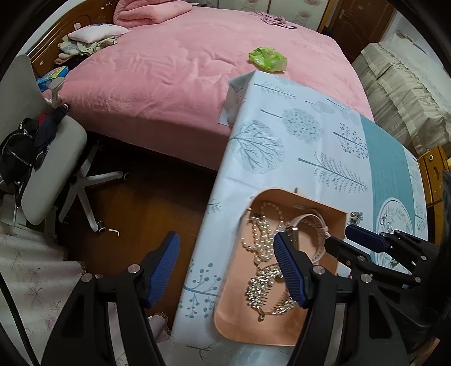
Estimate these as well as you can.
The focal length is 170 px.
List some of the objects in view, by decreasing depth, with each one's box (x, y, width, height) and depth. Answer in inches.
1. green plastic package: [249, 47, 38, 25]; 19.6 in
2. pink bed: [60, 7, 313, 163]; 19.1 in
3. pearl necklace: [241, 201, 43, 65]; 8.1 in
4. silver rhinestone jewelry: [246, 264, 52, 58]; 7.3 in
5. pink plastic tray: [214, 188, 132, 158]; 6.8 in

